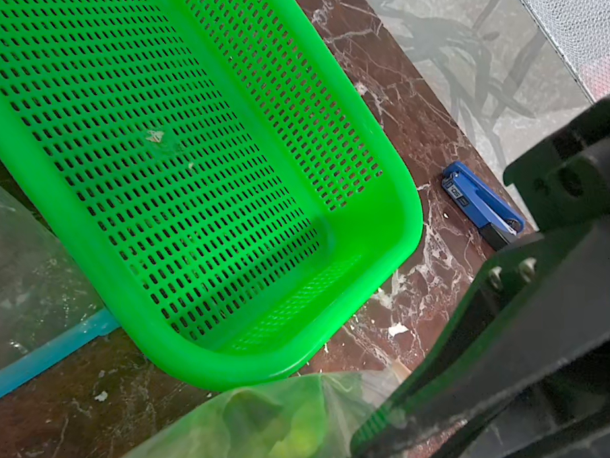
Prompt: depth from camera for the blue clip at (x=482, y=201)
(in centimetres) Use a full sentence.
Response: The depth at the blue clip at (x=482, y=201) is 59.8 cm.

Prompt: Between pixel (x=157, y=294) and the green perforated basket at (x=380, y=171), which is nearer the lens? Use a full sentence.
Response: In this photo, of the green perforated basket at (x=380, y=171) and pixel (x=157, y=294), the one closer to the camera is pixel (x=157, y=294).

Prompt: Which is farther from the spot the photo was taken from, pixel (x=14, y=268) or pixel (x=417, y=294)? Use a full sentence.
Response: When pixel (x=14, y=268) and pixel (x=417, y=294) are compared by camera distance, the farther is pixel (x=417, y=294).

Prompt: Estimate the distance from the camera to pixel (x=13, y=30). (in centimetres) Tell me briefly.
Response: The camera's distance to pixel (x=13, y=30) comes out to 37.4 cm.

